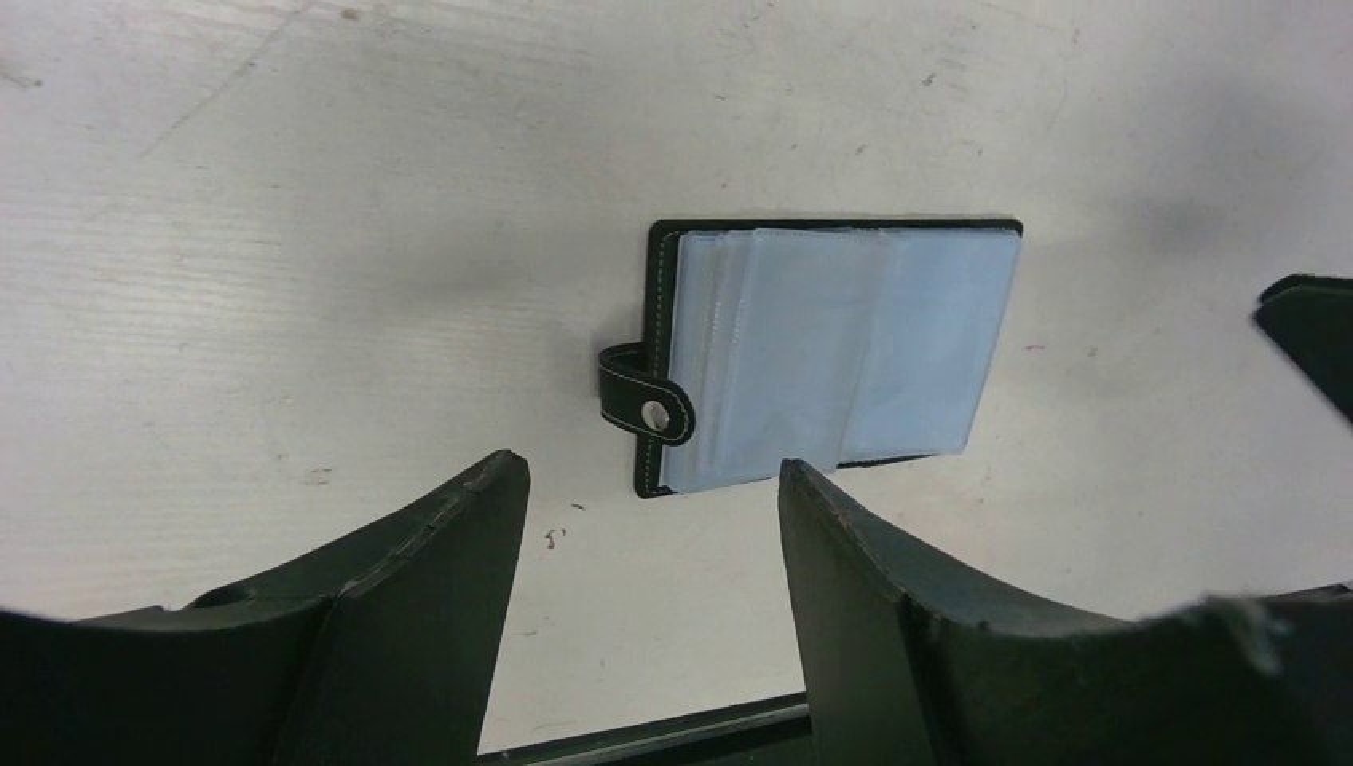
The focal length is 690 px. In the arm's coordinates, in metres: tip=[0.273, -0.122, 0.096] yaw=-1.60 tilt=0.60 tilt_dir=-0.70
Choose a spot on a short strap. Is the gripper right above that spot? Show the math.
Short strap: at (645, 402)
Spot straight below the gripper: (552, 337)
Gap right in the picture: about 0.021 m
Gap up in the picture: about -0.013 m
Picture right, in the arm's axes = (cos(yaw), sin(yaw)) = (cos(-1.60), sin(-1.60)) = (-0.029, -1.000)
Picture up, in the arm's axes = (-sin(yaw), cos(yaw)) = (1.000, -0.029)
Move = gap right * picture right + gap up * picture up = 0.021 * (-0.029, -1.000) + (-0.013) * (1.000, -0.029) = (-0.014, -0.021) m
New position = tip + move = (0.273, -0.122) + (-0.014, -0.021) = (0.259, -0.143) m
Length of the move = sqrt((-0.014)^2 + (-0.021)^2) = 0.025 m
Lined up (within 0.02 m)? 0.025 >= 0.02, so no
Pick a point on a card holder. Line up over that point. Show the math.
Card holder: at (809, 358)
Spot straight below the gripper: (552, 337)
Gap right in the picture: about 0.092 m
Gap up in the picture: about -0.016 m
Picture right, in the arm's axes = (cos(yaw), sin(yaw)) = (cos(-1.60), sin(-1.60)) = (-0.029, -1.000)
Picture up, in the arm's axes = (-sin(yaw), cos(yaw)) = (1.000, -0.029)
Move = gap right * picture right + gap up * picture up = 0.092 * (-0.029, -1.000) + (-0.016) * (1.000, -0.029) = (-0.019, -0.092) m
New position = tip + move = (0.273, -0.122) + (-0.019, -0.092) = (0.254, -0.214) m
Length of the move = sqrt((-0.019)^2 + (-0.092)^2) = 0.094 m
Already lined up (within 0.02 m)? 0.094 >= 0.02, so no
